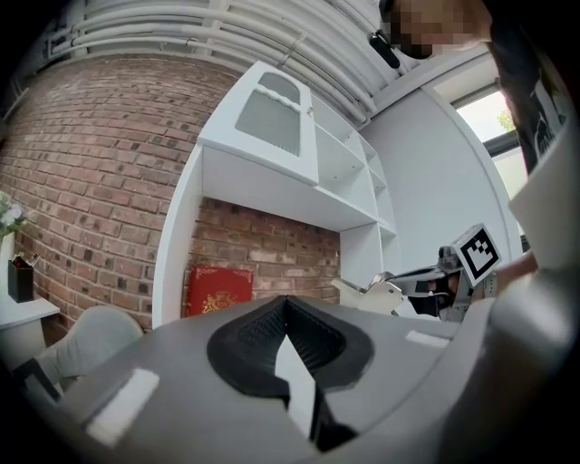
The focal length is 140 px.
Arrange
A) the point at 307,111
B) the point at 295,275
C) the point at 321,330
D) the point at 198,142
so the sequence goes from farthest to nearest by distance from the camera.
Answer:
the point at 295,275 → the point at 307,111 → the point at 198,142 → the point at 321,330

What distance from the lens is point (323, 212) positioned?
51.5 centimetres

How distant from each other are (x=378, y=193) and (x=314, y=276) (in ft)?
2.382

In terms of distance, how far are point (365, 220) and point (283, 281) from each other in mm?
463

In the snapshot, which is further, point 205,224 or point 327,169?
point 327,169

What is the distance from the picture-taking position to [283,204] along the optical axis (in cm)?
47.6

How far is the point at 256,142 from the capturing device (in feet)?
0.892

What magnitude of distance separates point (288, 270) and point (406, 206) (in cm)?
85.1

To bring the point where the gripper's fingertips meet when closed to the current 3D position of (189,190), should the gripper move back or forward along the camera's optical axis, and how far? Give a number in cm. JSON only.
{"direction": "forward", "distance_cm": 13.1}

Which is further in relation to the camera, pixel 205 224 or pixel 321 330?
pixel 205 224

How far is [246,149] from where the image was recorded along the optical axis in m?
0.256

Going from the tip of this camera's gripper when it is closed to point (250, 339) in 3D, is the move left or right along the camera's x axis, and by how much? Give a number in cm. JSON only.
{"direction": "left", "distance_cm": 2.7}

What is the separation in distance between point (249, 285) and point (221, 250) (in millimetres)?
191

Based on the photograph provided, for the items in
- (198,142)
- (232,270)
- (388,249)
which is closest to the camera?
(198,142)

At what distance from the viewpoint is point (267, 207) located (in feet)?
1.647

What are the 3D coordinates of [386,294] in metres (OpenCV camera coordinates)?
(0.161, 0.105, 0.181)

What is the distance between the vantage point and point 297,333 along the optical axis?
0.271ft

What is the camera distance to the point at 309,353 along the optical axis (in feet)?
0.228

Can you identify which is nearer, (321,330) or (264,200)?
(321,330)

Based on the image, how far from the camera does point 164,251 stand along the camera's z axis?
0.165m

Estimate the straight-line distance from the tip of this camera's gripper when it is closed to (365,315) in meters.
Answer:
0.060

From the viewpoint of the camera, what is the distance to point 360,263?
0.602 meters

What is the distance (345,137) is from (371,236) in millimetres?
701

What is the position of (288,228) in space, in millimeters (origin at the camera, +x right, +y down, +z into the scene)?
(7, -3, 670)

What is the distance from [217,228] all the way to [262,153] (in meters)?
0.349

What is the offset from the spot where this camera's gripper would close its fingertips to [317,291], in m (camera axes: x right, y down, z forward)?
(0.155, 0.280, 0.579)

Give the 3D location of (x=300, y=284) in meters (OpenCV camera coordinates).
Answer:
(0.065, 0.269, 0.641)
